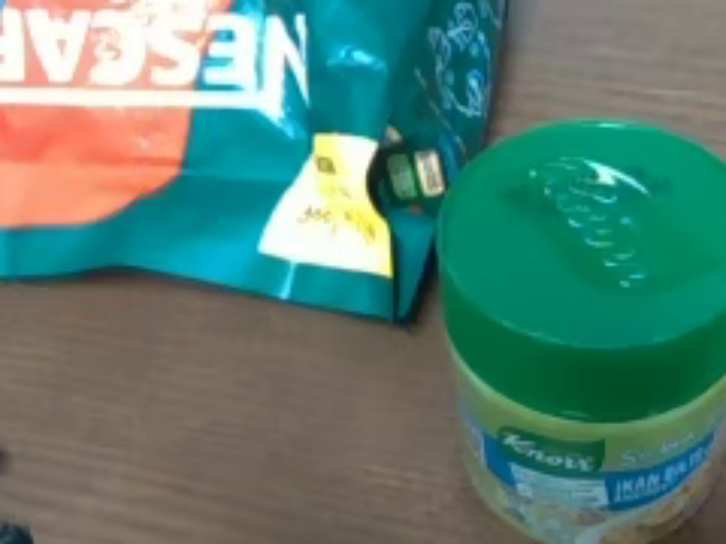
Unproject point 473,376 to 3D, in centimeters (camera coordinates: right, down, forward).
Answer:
(2.3, 2.1, 19.9)

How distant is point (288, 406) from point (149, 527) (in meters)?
0.047

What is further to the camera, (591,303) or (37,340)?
(37,340)

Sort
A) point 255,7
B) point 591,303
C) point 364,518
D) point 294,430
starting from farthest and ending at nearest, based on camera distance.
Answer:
point 255,7, point 294,430, point 364,518, point 591,303

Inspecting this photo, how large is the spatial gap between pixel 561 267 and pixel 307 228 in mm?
117

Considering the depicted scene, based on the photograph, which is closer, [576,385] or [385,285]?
[576,385]

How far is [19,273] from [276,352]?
82mm

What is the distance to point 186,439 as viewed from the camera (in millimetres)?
277

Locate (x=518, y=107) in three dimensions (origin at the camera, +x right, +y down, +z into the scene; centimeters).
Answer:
(5.7, -6.0, 35.4)

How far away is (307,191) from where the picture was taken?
29.3cm

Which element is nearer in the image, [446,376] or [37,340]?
[446,376]

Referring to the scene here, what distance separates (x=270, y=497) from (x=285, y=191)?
0.089 metres

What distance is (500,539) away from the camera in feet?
0.790

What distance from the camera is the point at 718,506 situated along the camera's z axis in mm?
237

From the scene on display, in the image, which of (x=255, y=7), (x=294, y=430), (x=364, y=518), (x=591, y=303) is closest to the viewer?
(x=591, y=303)

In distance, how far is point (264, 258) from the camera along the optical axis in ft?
0.961

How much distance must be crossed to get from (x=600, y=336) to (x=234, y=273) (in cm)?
14.3

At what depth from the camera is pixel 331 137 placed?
0.277 m

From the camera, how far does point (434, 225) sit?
285mm

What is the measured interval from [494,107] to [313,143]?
0.317 ft

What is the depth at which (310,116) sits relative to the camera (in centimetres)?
28.6

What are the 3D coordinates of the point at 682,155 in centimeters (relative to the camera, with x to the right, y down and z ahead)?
(6.8, -2.5, 20.2)

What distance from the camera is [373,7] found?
0.281 metres
